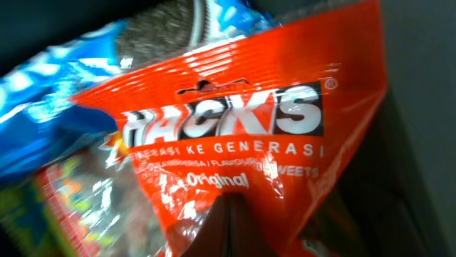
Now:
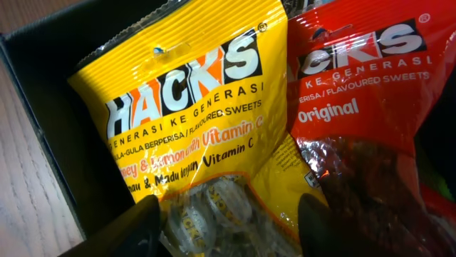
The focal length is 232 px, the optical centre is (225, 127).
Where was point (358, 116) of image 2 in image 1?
[248, 191]
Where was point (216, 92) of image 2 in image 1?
moved
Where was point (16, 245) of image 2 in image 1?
out of view
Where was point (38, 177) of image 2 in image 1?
out of view
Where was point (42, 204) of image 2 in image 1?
out of view
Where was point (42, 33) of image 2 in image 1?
out of view
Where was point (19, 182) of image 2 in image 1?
out of view
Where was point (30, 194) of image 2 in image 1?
out of view
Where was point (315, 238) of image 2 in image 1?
on the gripper
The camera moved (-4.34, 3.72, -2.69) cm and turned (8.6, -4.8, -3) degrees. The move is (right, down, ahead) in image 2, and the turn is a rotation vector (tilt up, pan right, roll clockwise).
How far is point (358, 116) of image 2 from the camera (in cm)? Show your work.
Match in image 1: (248, 191)
Lens distortion: small
Without the rotation = (248, 191) rotated by (-8.6, 4.8, 3) degrees = (265, 233)
Shift in y = 233 - 116 = 117 px
Pixels from centre = 233 - 127 = 106 px
Depth = (focal length · move down - pixels from centre · move ahead) / shift = (232 · 3.72 - 106 · (-2.69)) / 117 = (863.04 - (-285.14)) / 117 = 1148.18 / 117 = 9.8 cm
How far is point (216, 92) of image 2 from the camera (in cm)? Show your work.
Match in image 1: it moved, so can't triangulate
Estimated depth ≈ 9.5 cm
